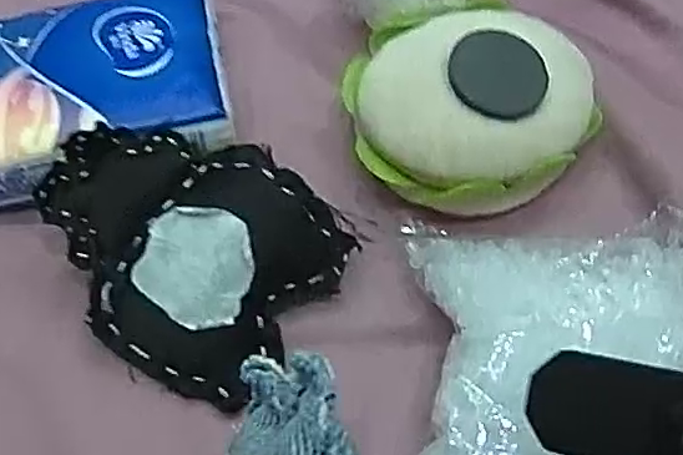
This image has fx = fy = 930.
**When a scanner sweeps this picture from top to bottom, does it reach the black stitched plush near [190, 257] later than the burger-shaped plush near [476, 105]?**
yes

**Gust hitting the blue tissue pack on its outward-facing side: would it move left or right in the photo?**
right

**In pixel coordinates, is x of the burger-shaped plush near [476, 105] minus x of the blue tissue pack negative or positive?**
positive

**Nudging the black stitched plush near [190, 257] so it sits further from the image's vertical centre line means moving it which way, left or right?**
left

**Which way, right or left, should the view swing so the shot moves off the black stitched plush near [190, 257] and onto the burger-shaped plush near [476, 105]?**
right

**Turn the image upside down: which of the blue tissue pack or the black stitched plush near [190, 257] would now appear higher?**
the black stitched plush

